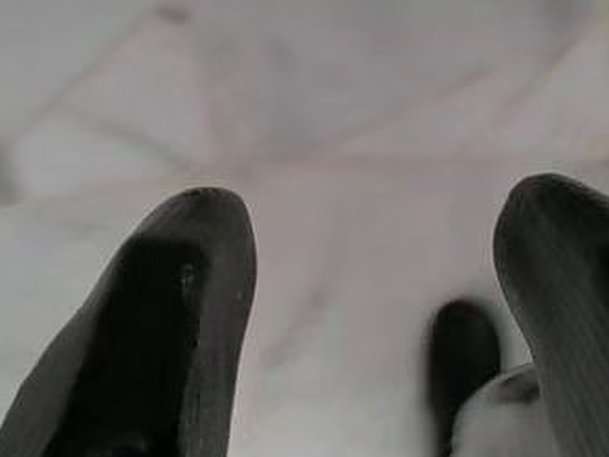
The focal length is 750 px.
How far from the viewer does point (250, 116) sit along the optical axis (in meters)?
0.705

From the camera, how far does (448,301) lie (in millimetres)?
663

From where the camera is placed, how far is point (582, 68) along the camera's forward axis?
69.2 centimetres

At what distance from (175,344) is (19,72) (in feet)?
2.445

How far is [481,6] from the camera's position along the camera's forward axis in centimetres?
71.1

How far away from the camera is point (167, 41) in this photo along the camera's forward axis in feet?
2.380

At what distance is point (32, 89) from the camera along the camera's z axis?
2.410 ft

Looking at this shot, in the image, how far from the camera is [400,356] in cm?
65.8

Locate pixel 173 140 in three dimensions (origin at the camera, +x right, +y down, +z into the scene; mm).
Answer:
(-124, -84, 708)

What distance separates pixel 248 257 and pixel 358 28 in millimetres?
653

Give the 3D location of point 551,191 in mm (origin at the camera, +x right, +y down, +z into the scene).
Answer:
(32, -5, 95)

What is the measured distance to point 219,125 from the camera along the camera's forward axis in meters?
0.706

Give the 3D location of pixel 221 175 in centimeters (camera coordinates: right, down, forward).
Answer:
(-7.7, -5.0, 69.4)

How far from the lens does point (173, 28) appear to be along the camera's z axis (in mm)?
727
